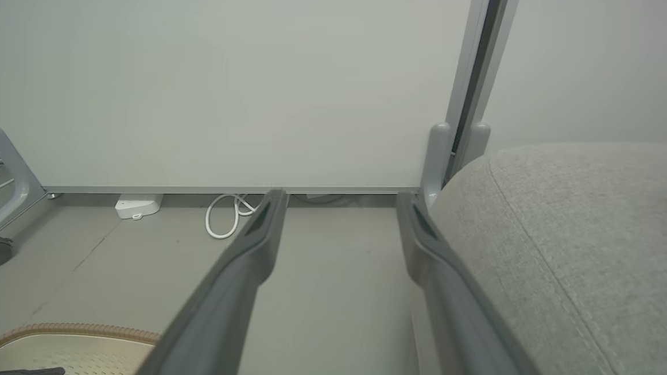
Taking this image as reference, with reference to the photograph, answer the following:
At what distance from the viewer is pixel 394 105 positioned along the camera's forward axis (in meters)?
0.540

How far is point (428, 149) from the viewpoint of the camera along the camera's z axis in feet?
1.952

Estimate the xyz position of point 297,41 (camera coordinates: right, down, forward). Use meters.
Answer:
(-0.063, -0.249, 0.475)

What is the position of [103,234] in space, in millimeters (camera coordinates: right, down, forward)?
(-545, 111, 665)

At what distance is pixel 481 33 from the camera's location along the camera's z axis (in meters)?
0.462

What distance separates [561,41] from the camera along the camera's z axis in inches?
17.99

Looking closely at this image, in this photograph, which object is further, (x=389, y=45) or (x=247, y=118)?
(x=247, y=118)

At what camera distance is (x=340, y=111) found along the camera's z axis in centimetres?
55.0

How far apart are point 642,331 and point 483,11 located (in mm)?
489

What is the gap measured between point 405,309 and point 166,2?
2.164ft

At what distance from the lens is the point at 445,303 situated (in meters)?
0.065

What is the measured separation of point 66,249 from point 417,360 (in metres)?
0.771

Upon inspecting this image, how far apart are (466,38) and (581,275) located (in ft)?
1.458

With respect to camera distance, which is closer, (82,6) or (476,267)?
(476,267)

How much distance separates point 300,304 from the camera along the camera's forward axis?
1.697 feet

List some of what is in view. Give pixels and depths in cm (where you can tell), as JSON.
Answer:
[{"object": "seat", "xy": [597, 250], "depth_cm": 15.9}, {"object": "pale wall panel", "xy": [237, 84], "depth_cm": 52.4}, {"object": "wheeled frame leg", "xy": [3, 213]}, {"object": "white cable", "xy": [224, 215]}]

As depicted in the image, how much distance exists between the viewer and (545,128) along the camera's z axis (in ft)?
1.829

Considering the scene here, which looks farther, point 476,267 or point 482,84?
point 482,84
